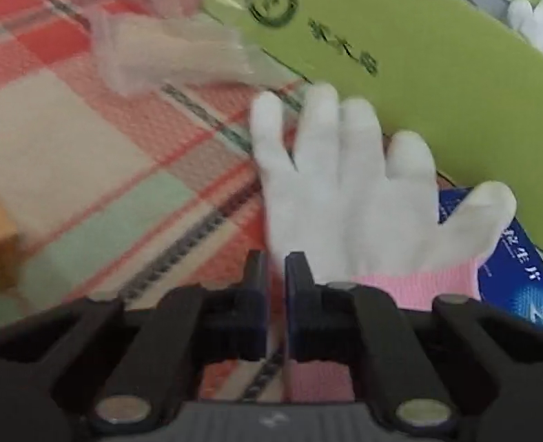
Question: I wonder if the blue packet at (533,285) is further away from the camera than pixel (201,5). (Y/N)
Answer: N

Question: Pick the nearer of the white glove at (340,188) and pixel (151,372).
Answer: pixel (151,372)

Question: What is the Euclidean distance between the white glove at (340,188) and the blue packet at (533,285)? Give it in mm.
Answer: 101 millimetres

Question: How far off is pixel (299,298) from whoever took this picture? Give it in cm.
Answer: 10.9 centimetres

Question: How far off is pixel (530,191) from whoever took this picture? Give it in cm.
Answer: 24.1 centimetres

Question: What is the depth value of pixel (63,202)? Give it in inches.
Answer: 7.0 inches

